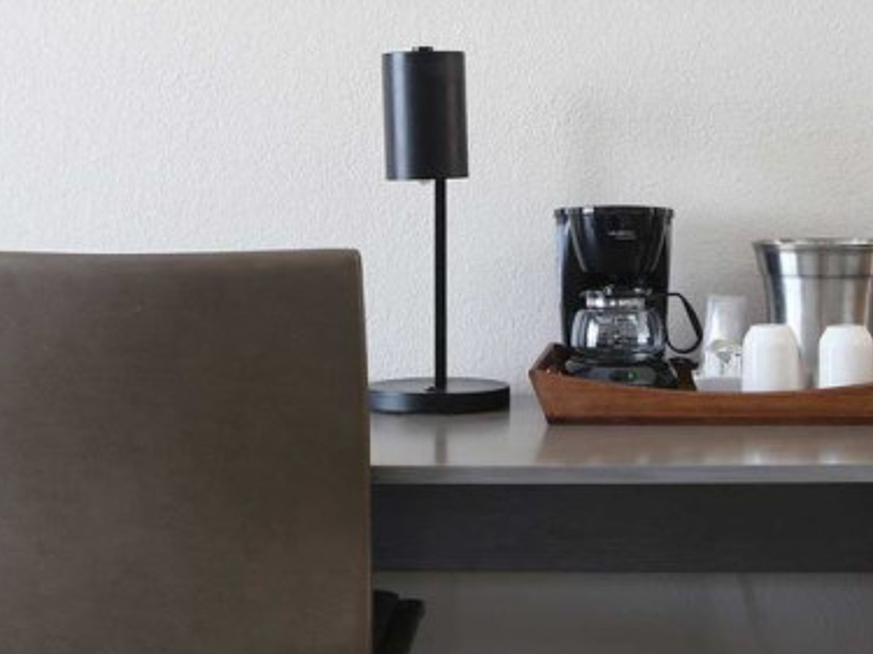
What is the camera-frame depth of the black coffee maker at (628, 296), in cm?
196.4
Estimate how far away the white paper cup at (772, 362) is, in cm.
184.9
